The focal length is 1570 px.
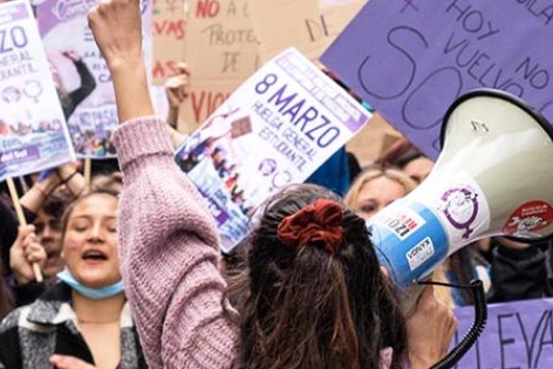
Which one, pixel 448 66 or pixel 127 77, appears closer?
pixel 127 77

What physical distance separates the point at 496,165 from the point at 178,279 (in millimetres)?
603

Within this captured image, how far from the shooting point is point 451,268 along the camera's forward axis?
4272 millimetres

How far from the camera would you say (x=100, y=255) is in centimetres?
409

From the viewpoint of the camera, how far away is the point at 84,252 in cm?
410

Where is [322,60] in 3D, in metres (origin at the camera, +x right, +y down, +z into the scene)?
(0.12, -0.33, 4.19)

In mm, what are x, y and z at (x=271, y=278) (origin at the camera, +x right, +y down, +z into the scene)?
(-7, 132, 2203)

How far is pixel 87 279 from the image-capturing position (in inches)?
158

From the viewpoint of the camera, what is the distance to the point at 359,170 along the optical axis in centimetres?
591

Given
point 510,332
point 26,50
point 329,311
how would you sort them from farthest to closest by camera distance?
1. point 26,50
2. point 510,332
3. point 329,311

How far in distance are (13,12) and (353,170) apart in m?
1.38

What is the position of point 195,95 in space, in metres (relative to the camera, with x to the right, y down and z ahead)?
(-0.37, -0.40, 7.12)

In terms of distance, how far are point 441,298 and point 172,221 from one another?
1.45 metres

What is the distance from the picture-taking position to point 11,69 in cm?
558

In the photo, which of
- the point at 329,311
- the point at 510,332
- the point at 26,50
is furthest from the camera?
the point at 26,50

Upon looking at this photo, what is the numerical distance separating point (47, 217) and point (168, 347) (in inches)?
130

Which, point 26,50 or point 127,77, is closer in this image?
point 127,77

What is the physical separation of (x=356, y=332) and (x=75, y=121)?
13.2 feet

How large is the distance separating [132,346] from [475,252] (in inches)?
52.0

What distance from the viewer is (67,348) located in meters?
3.94

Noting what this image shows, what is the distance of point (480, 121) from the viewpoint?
2681 mm

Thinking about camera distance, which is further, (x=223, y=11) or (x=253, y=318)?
(x=223, y=11)

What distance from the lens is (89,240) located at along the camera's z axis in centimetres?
413
